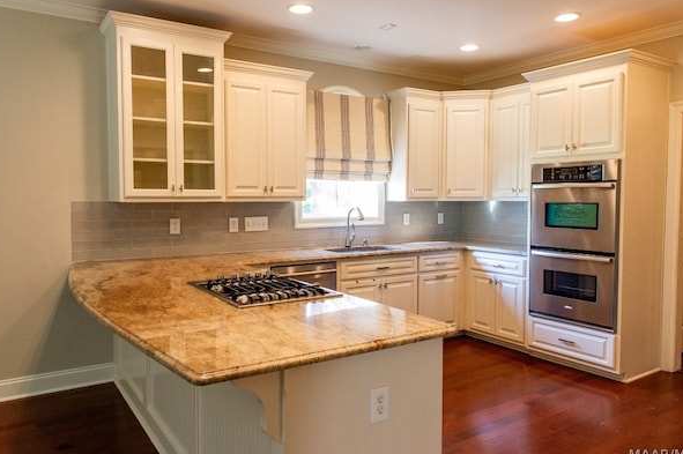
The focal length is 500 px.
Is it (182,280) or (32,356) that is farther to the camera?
(32,356)

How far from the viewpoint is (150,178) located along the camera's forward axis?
3425mm

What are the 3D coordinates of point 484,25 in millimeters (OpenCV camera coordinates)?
(1100, -1545, 3850)

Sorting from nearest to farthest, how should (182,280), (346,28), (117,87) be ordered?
1. (182,280)
2. (117,87)
3. (346,28)

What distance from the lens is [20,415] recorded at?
3142 mm

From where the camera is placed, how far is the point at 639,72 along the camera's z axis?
145 inches

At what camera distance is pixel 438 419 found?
1.88 meters

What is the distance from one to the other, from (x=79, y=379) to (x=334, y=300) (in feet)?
7.85

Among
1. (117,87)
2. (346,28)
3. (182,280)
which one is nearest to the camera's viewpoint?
(182,280)

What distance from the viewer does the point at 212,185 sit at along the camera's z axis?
366 centimetres

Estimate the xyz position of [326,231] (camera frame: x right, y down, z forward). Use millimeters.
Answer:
(-141, 43, 4684)

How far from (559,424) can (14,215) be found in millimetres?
3729

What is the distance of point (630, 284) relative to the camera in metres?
3.75

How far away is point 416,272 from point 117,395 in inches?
102

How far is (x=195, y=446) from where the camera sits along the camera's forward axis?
2.15 meters

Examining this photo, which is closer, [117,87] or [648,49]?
[117,87]

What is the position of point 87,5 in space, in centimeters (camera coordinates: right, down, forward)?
(-174, -152, 340)

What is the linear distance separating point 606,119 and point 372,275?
2144mm

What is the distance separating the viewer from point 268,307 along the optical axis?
6.92 ft

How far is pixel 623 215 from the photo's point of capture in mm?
3654

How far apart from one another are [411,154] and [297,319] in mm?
3173

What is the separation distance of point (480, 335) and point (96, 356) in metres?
3.34

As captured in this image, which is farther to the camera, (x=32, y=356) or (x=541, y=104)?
(x=541, y=104)
